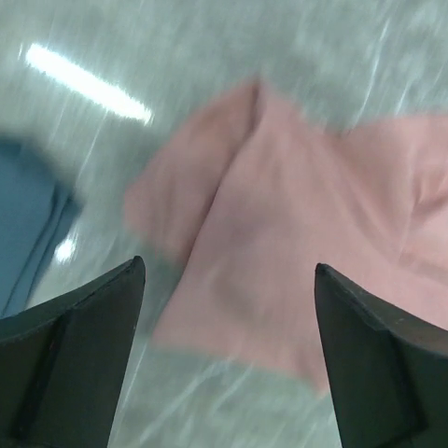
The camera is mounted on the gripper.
- side-to-side offset of the pink cloth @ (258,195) from fingertips
Answer in metres.
- right by 0.016 m
- How far does the hand need to go straight ahead to be even with the pink cloth (metres)?
- around 0.110 m
